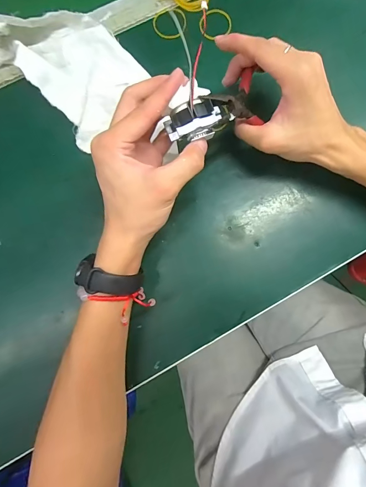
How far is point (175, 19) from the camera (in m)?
0.36
